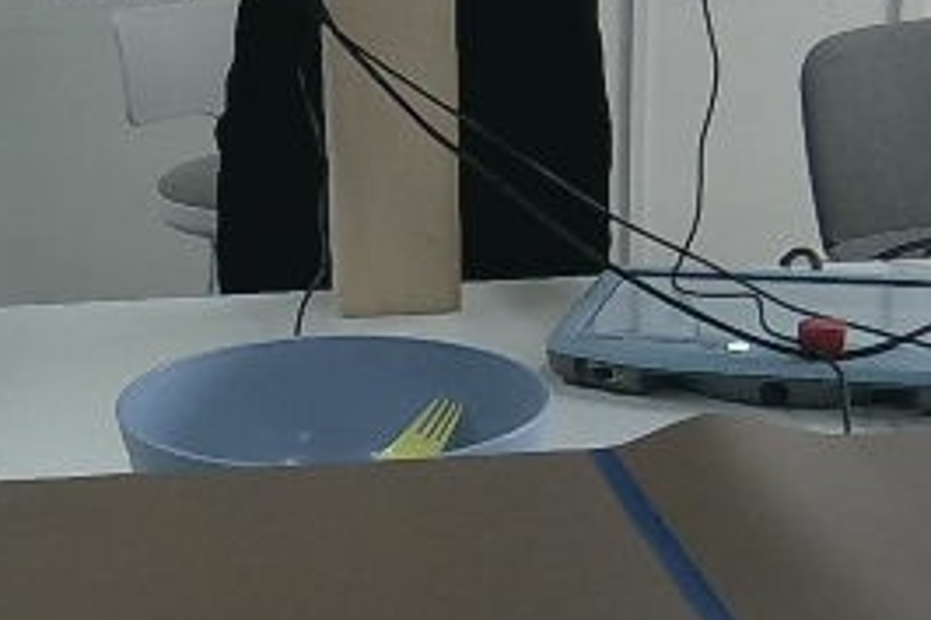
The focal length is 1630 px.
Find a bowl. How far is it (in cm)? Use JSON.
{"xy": [302, 397], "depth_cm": 81.3}
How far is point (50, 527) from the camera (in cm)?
58.3
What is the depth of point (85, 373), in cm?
110.9
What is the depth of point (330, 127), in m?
1.199
